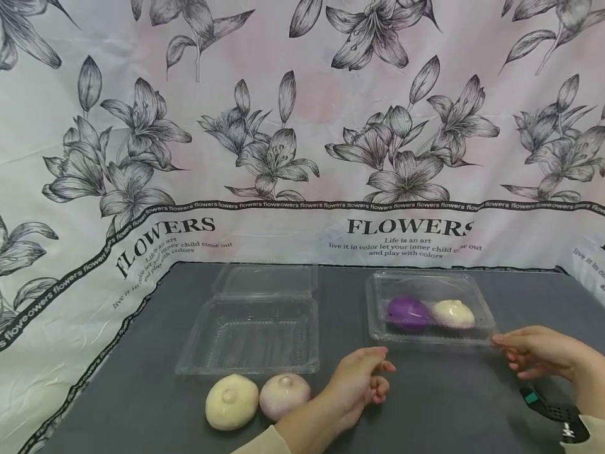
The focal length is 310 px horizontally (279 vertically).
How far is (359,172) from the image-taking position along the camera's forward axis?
2.147 feet

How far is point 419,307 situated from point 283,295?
287 mm

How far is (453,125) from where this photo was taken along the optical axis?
593 millimetres

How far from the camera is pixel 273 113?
0.60 metres

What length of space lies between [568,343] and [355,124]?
0.53 metres

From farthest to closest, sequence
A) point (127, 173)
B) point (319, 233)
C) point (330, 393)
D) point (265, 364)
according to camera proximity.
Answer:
1. point (319, 233)
2. point (127, 173)
3. point (265, 364)
4. point (330, 393)

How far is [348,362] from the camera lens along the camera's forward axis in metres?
0.45

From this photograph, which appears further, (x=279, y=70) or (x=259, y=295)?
(x=259, y=295)

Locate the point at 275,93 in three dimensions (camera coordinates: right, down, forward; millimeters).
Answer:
(-50, -277, 576)

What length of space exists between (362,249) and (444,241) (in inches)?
7.90

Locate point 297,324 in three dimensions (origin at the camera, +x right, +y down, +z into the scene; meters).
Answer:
(-0.011, 0.221, 0.625)

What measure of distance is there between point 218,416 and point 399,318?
36.6cm

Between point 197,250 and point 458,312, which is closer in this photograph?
point 458,312

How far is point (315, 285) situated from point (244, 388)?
0.902ft

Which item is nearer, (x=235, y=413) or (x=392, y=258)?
(x=235, y=413)

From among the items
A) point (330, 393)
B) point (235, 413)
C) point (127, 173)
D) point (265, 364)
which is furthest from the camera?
point (127, 173)

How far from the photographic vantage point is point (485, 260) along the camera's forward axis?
0.74m

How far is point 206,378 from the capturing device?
560mm

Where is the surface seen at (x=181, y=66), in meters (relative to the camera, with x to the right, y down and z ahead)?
(-0.210, -0.310, 0.548)

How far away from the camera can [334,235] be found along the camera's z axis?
74.7 centimetres

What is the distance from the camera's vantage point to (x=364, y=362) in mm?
444

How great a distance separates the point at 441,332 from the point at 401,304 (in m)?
0.09

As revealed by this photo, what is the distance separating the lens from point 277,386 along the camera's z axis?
0.46m
